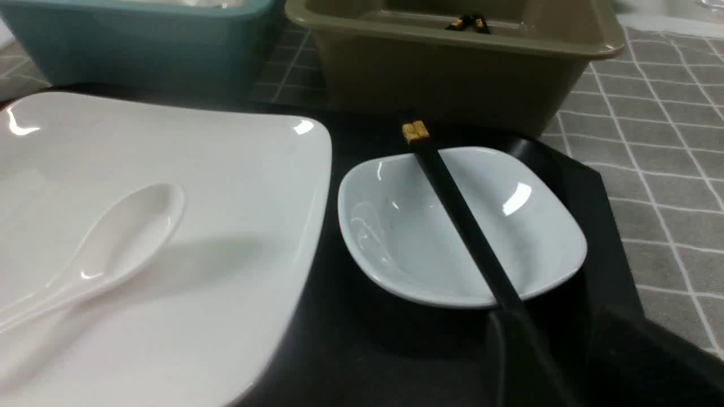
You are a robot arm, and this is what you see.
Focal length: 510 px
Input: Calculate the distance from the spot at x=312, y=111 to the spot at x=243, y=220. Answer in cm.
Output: 13.4 centimetres
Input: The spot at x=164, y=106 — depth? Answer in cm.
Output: 38.0 centimetres
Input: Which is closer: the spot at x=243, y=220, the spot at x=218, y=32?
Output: The spot at x=243, y=220
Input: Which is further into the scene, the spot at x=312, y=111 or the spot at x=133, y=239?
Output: The spot at x=312, y=111
